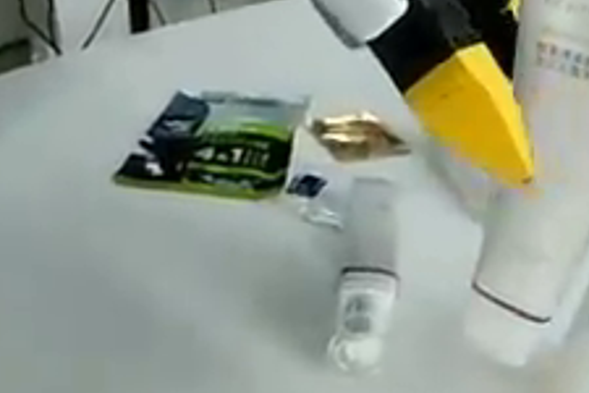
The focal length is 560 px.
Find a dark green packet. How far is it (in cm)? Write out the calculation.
Pixel: (221, 142)
Edges: (144, 136), (293, 152)
Size in the image = sqrt((293 - 144)^2 + (152 - 136)^2) = 150 px
Actual size: about 11.7 cm
Depth = focal length * actual size / size in the image = 560 * 11.7 / 150 = 43.7 cm
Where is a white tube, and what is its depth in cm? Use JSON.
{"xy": [569, 137], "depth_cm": 17.5}
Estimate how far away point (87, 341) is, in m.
0.256
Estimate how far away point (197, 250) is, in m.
0.314
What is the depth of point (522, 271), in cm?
20.8
